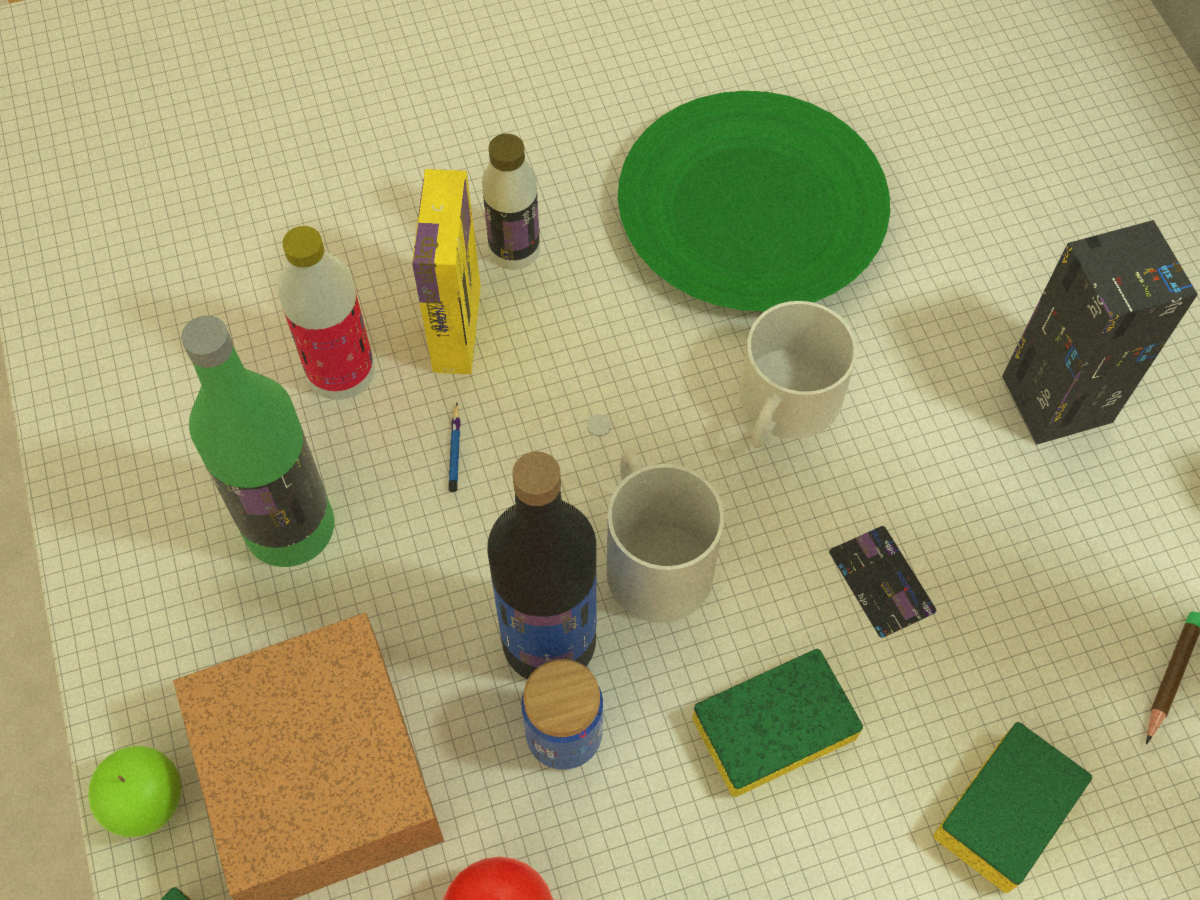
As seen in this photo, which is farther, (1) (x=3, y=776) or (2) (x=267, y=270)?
(1) (x=3, y=776)

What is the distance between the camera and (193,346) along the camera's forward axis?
0.956m

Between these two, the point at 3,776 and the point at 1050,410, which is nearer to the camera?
the point at 1050,410

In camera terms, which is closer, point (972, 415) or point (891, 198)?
point (972, 415)

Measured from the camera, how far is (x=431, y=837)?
3.554 ft

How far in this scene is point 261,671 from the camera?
1.088 meters

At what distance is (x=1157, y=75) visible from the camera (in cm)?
145.6

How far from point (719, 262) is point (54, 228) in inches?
24.34

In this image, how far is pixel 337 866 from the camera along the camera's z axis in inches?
41.52

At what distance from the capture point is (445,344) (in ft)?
4.104

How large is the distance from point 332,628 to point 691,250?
49.3 cm

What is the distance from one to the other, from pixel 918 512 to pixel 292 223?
2.063 feet

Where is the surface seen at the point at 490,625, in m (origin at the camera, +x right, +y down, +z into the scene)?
(-0.089, 0.142, 1.187)

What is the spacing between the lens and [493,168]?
4.068ft

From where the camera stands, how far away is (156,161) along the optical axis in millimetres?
1401

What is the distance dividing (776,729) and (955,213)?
0.544 metres

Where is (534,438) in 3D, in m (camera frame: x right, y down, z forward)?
(-0.056, -0.010, 1.266)

